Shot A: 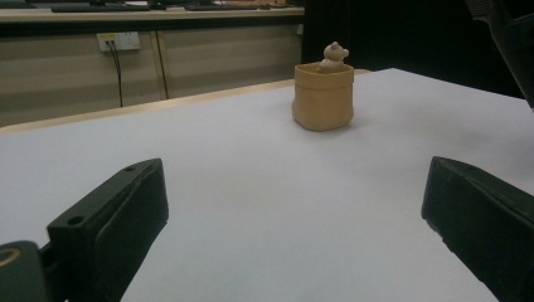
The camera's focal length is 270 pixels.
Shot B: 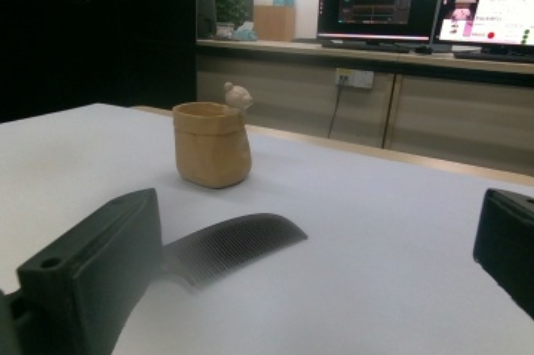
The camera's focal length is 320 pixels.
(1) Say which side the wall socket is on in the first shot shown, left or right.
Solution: left
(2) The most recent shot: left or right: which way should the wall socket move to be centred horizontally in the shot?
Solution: left
